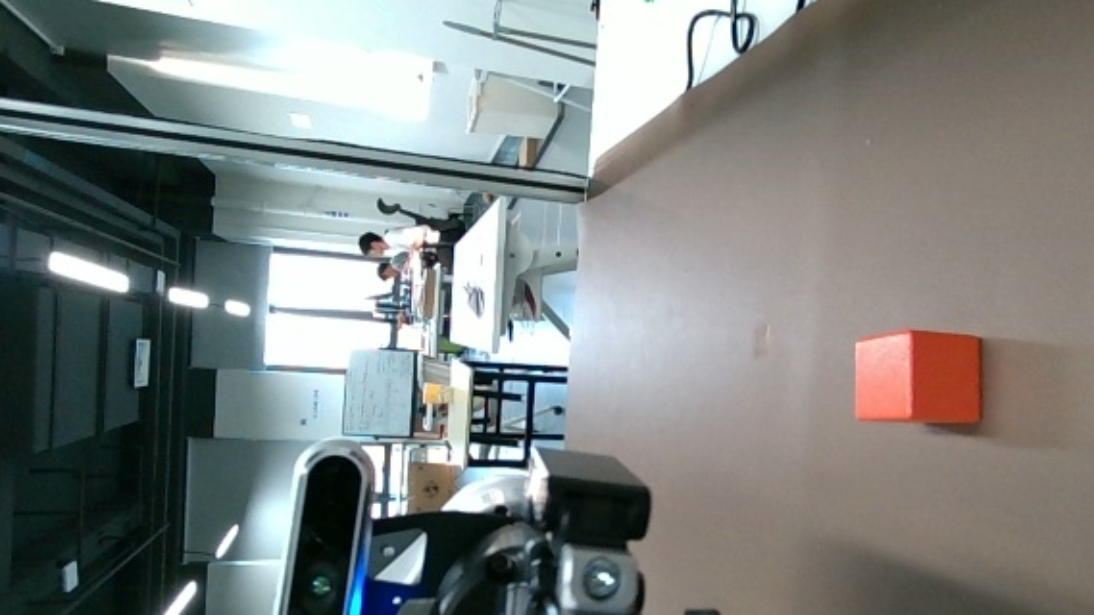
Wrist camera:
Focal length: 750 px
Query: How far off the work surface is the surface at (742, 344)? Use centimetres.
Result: ~0.0 cm.
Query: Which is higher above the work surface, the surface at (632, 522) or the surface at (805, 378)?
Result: The surface at (632, 522).
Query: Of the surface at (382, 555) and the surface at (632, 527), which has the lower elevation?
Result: The surface at (632, 527).
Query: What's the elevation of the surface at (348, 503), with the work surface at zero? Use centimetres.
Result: ~32.1 cm.
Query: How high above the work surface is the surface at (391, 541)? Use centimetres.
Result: ~30.6 cm.
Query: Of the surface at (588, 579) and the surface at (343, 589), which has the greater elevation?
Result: The surface at (343, 589).
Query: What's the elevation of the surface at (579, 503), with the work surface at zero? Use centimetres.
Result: ~27.0 cm.
